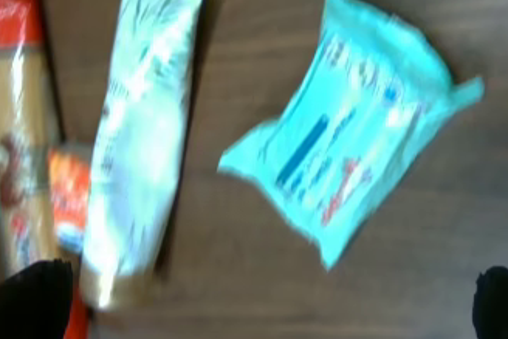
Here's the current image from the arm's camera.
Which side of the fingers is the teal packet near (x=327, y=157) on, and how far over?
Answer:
25 millimetres to the right
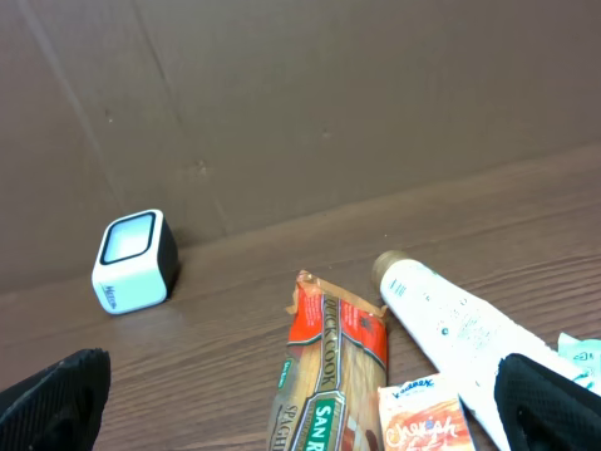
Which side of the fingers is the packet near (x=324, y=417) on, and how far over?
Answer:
12 millimetres to the right
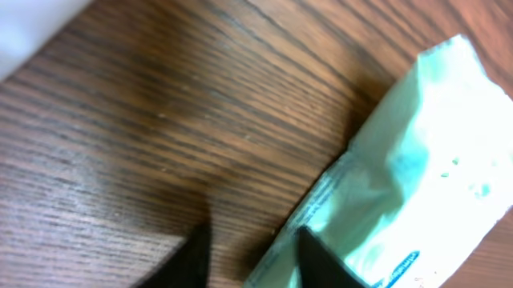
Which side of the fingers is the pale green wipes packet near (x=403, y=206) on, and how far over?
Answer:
47 millimetres to the right
